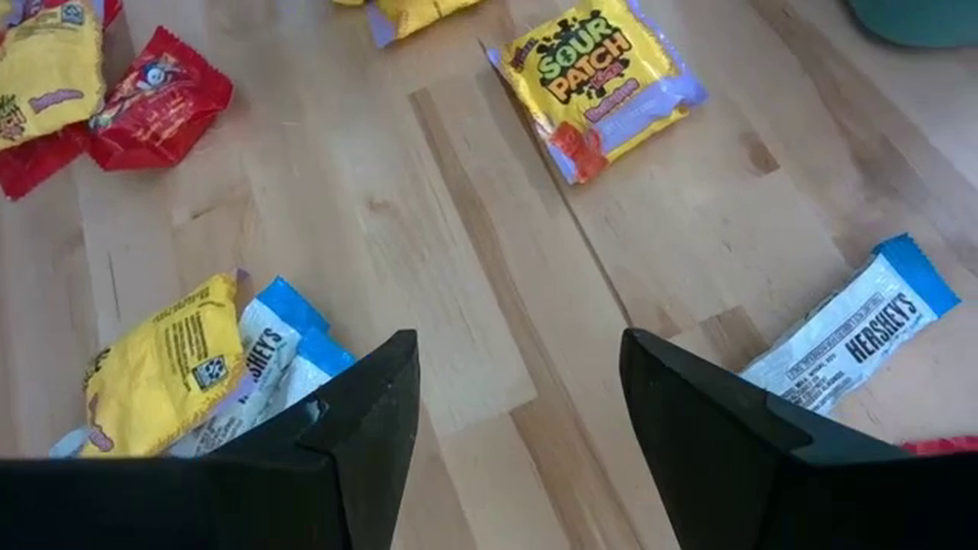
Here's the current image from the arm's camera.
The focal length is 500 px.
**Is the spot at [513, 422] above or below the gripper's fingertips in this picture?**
Below

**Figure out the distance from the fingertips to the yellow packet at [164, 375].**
6.1 in

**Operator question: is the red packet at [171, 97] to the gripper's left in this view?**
Yes

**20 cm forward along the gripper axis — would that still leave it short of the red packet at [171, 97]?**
No

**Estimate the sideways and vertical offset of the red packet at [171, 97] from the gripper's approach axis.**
6.6 in left; 2.0 in up

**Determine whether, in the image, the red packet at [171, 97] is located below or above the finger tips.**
Above

